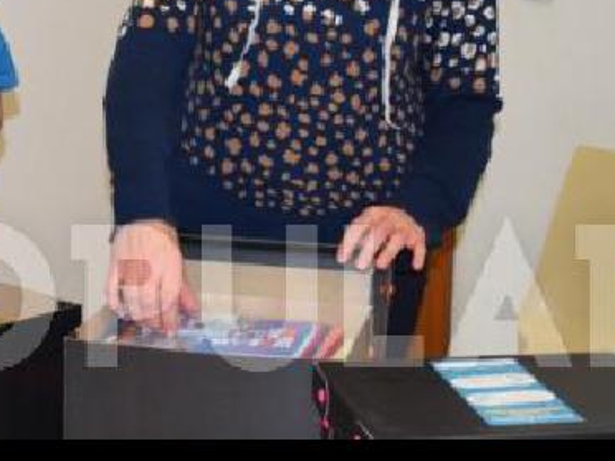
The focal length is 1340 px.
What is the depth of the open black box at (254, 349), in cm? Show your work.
Opposite edges: (68, 340), (405, 340)
Real size ≈ 26.4 cm
Size in the image = 405 − 68 = 337 px
Distance from the camera = focal length × real size ÷ size in the image = 1340 × 26.4 ÷ 337 = 105.0 cm
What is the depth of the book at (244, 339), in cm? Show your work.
Opposite edges: (117, 333), (343, 342)
Real size ≈ 18.8 cm
Size in the image = √((343 − 117)² + (342 − 333)²) = 226 px
Distance from the camera = focal length × real size ÷ size in the image = 1340 × 18.8 ÷ 226 = 111.5 cm
